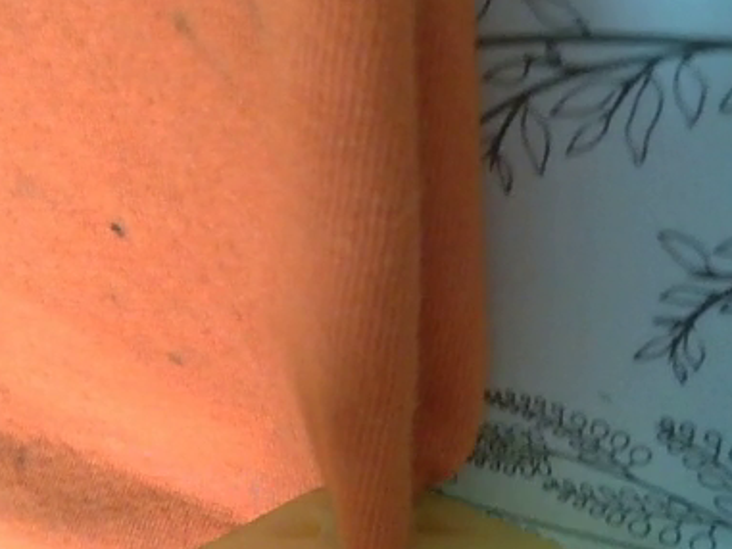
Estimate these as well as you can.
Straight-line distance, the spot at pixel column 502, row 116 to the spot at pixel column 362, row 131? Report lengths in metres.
Roughly 0.013 m
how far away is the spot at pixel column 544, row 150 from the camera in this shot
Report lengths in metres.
Roughly 0.067 m
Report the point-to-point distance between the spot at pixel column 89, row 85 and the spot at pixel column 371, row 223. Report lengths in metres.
Roughly 0.039 m
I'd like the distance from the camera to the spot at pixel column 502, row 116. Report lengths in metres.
Roughly 0.067 m
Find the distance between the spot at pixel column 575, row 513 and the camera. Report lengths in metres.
Roughly 0.085 m
